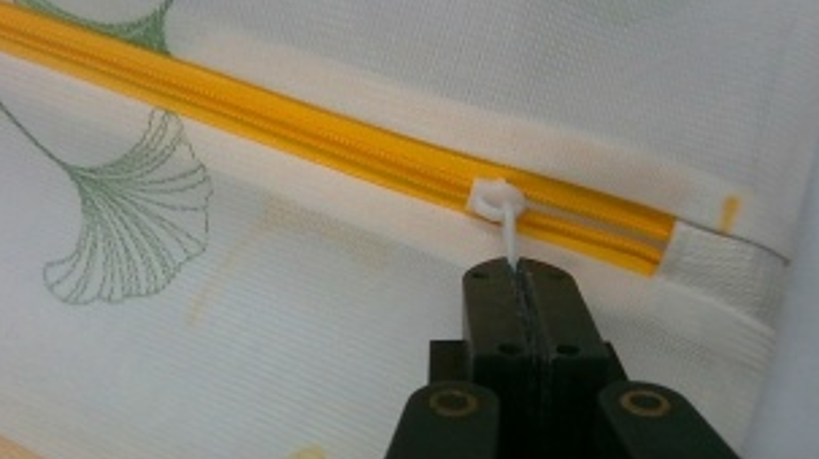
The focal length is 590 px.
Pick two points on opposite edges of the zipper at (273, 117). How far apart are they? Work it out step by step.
Actual span ≈ 1.3 cm
Edge pixels: (265, 144), (281, 96)
Apparent span = √((281 - 265)² + (144 - 96)²) = 51 px
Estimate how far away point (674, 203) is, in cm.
11.4
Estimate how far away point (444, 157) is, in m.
0.126
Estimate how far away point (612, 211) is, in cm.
11.4
